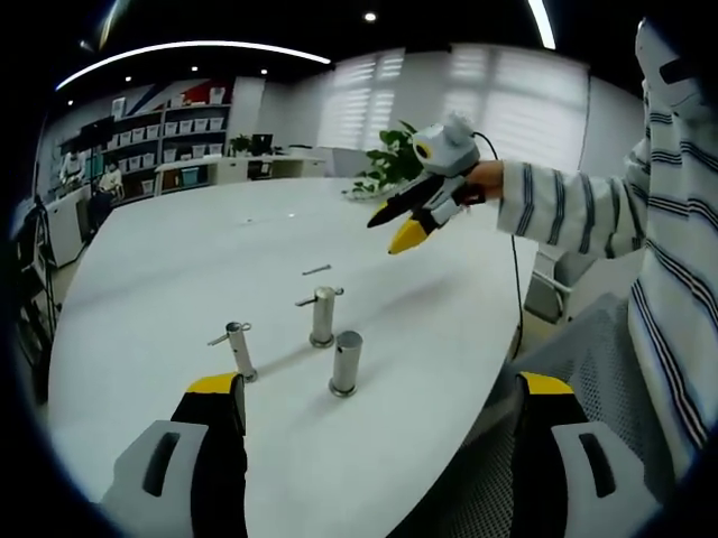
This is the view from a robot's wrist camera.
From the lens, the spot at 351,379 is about 7.4 in away.
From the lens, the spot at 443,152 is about 10.1 in away.
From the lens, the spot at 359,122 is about 119.2 in away.
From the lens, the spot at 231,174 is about 88.7 in away.
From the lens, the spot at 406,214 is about 32.1 in away.
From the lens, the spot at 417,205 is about 12.8 in away.
